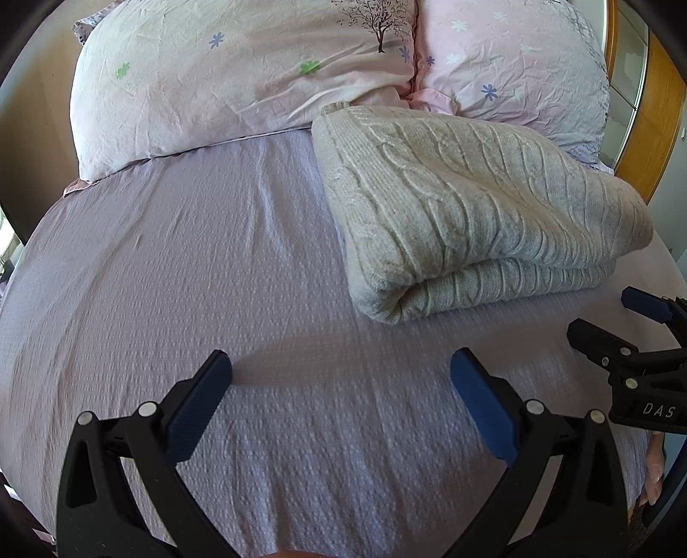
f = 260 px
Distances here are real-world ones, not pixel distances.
Euclidean distance the spot at pixel [530, 210] to the spot at pixel [535, 265] = 2.9 cm
the spot at pixel [217, 87] depth value = 21.0 cm
the spot at pixel [258, 217] or the spot at pixel [448, 394] nearer camera = the spot at pixel [448, 394]
the spot at pixel [530, 210] depth estimate = 10.0 cm
the spot at pixel [535, 265] z-depth = 10.9 cm
the spot at pixel [521, 225] depth (from camera) = 9.0 cm
the spot at pixel [521, 225]–the spot at pixel [258, 217] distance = 15.1 cm
estimated depth of the spot at pixel [156, 356] = 10.3 cm
